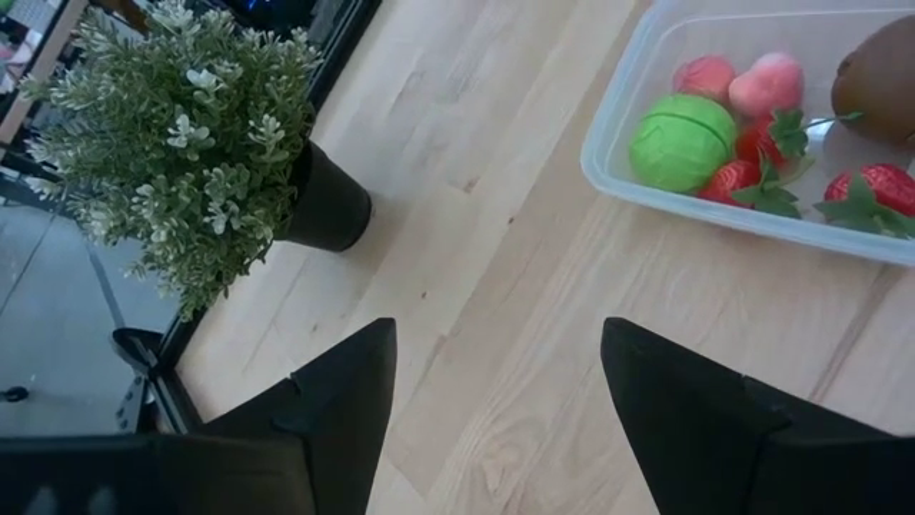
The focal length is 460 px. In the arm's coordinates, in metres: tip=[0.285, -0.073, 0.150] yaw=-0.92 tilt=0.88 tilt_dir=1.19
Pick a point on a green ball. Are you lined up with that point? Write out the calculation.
Green ball: at (681, 148)
Spot straight below the gripper: (647, 396)
Error right in the image: about 0.040 m
Error up in the image: about 0.114 m
Image right, in the arm's axes = (cos(yaw), sin(yaw)) = (cos(-0.92), sin(-0.92)) = (0.606, -0.796)
Image up, in the arm's axes = (-sin(yaw), cos(yaw)) = (0.796, 0.606)
Move = error right * image right + error up * image up = 0.040 * (0.606, -0.796) + 0.114 * (0.796, 0.606) = (0.115, 0.037) m
New position = tip + move = (0.285, -0.073) + (0.115, 0.037) = (0.400, -0.036) m
Length of the move = sqrt(0.115^2 + 0.037^2) = 0.121 m
Lined up (within 0.02 m)? 0.121 >= 0.02, so no
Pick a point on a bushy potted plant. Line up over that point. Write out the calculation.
Bushy potted plant: at (179, 152)
Spot straight below the gripper: (647, 396)
Error right in the image: about -0.201 m
Error up in the image: about 0.130 m
Image right, in the arm's axes = (cos(yaw), sin(yaw)) = (cos(-0.92), sin(-0.92)) = (0.606, -0.796)
Image up, in the arm's axes = (-sin(yaw), cos(yaw)) = (0.796, 0.606)
Move = error right * image right + error up * image up = -0.201 * (0.606, -0.796) + 0.130 * (0.796, 0.606) = (-0.018, 0.239) m
New position = tip + move = (0.285, -0.073) + (-0.018, 0.239) = (0.267, 0.166) m
Length of the move = sqrt((-0.018)^2 + 0.239^2) = 0.240 m
Lined up before moving (within 0.02 m)? 0.240 >= 0.02, so no
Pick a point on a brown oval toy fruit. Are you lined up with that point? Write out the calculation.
Brown oval toy fruit: at (875, 80)
Spot straight below the gripper: (647, 396)
Error right in the image: about 0.115 m
Error up in the image: about 0.115 m
Image right, in the arm's axes = (cos(yaw), sin(yaw)) = (cos(-0.92), sin(-0.92)) = (0.606, -0.796)
Image up, in the arm's axes = (-sin(yaw), cos(yaw)) = (0.796, 0.606)
Move = error right * image right + error up * image up = 0.115 * (0.606, -0.796) + 0.115 * (0.796, 0.606) = (0.161, -0.022) m
New position = tip + move = (0.285, -0.073) + (0.161, -0.022) = (0.446, -0.095) m
Length of the move = sqrt(0.161^2 + (-0.022)^2) = 0.162 m
Lined up (within 0.02 m)? 0.162 >= 0.02, so no
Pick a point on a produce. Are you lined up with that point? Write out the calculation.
Produce: at (767, 90)
Spot straight below the gripper: (647, 396)
Error right in the image: about 0.082 m
Error up in the image: about 0.140 m
Image right, in the arm's axes = (cos(yaw), sin(yaw)) = (cos(-0.92), sin(-0.92)) = (0.606, -0.796)
Image up, in the arm's axes = (-sin(yaw), cos(yaw)) = (0.796, 0.606)
Move = error right * image right + error up * image up = 0.082 * (0.606, -0.796) + 0.140 * (0.796, 0.606) = (0.161, 0.020) m
New position = tip + move = (0.285, -0.073) + (0.161, 0.020) = (0.446, -0.053) m
Length of the move = sqrt(0.161^2 + 0.020^2) = 0.162 m
Lined up (within 0.02 m)? 0.162 >= 0.02, so no
